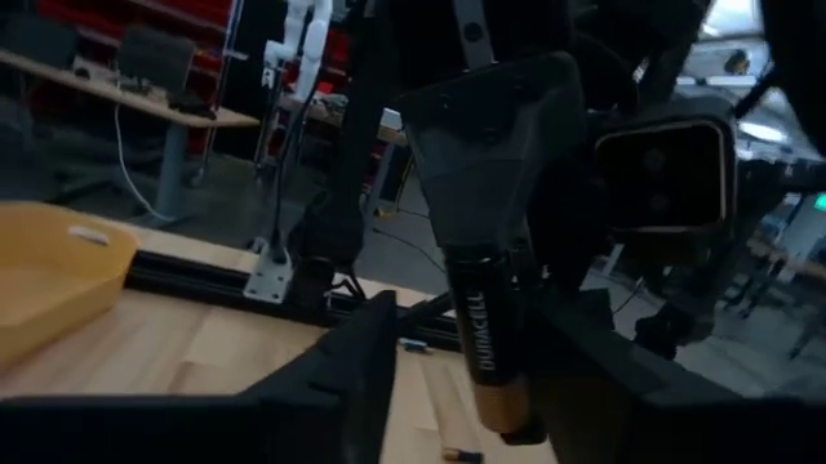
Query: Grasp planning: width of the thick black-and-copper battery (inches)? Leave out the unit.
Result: 0.5
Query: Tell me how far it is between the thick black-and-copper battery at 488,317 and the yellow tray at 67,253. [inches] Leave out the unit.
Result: 22.5
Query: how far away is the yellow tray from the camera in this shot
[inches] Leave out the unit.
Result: 18.9
